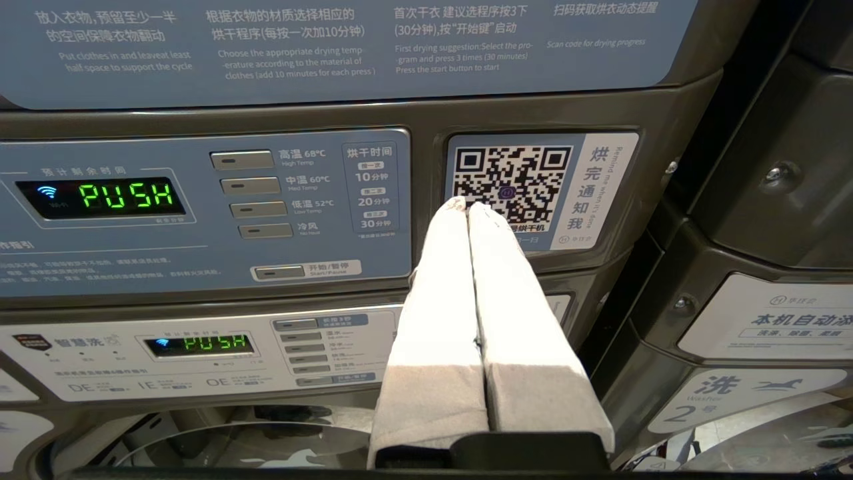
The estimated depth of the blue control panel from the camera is 22 cm.
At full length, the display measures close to 7 cm.
